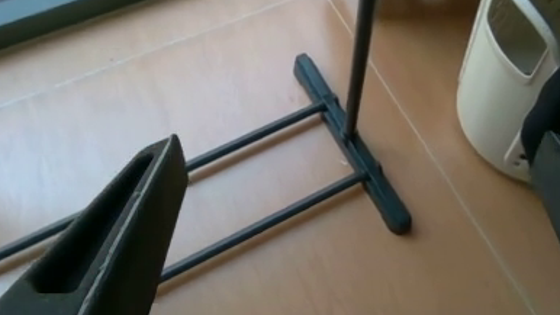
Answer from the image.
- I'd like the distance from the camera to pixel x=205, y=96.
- Roughly 92.3 cm
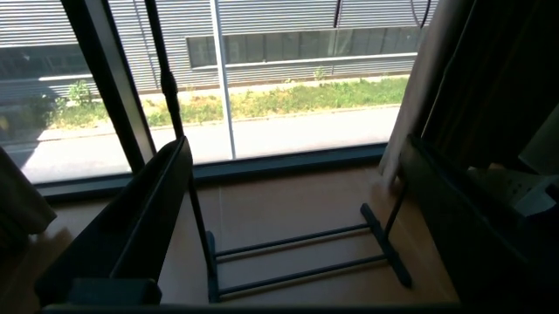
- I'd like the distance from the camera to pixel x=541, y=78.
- Roughly 101.1 cm
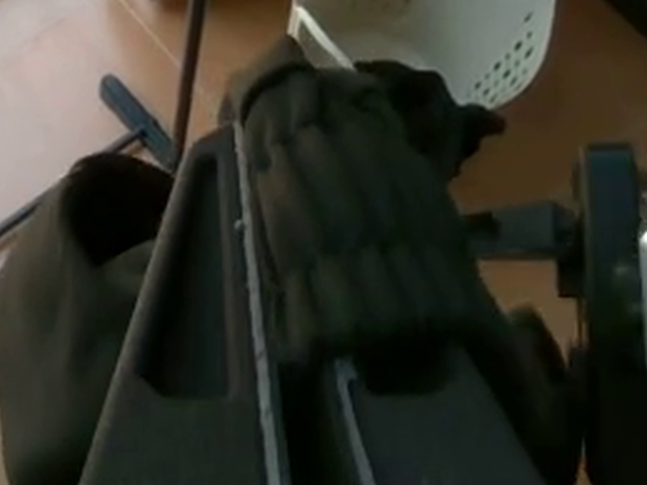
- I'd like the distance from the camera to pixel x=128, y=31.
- Roughly 146.9 cm
